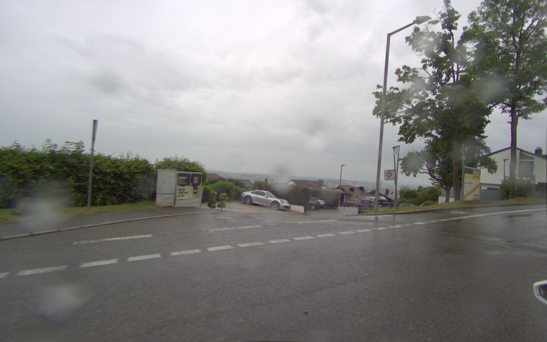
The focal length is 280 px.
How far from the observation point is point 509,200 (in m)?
16.2

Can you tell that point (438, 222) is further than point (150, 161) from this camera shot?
No

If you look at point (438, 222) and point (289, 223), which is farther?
point (438, 222)

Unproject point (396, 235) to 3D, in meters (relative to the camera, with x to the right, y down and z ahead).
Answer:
(7.89, 3.88, 18.26)

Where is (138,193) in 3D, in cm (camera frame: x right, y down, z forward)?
(-633, 89, 1298)

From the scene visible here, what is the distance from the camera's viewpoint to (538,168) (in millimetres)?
37735

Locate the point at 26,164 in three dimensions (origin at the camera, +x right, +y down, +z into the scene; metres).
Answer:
(-9.11, -0.31, 10.26)

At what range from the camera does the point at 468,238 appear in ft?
22.0

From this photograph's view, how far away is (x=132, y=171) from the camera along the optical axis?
12.5 metres

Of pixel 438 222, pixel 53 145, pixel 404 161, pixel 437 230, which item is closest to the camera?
pixel 437 230

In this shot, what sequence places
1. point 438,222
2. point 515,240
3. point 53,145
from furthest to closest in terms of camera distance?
point 53,145 → point 438,222 → point 515,240

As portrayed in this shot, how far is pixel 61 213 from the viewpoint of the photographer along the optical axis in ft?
27.0

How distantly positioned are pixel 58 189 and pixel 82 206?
5.76ft

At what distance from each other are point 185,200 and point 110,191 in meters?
3.15

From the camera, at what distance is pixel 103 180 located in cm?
1181

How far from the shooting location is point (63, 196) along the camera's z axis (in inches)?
420

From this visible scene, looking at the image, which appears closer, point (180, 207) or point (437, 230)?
point (437, 230)

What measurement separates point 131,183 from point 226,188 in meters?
11.2

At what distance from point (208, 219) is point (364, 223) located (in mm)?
4851

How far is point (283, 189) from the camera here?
2637 cm

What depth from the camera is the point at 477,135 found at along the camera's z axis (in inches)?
992

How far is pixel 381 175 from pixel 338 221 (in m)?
11.6

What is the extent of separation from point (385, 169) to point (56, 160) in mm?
17893
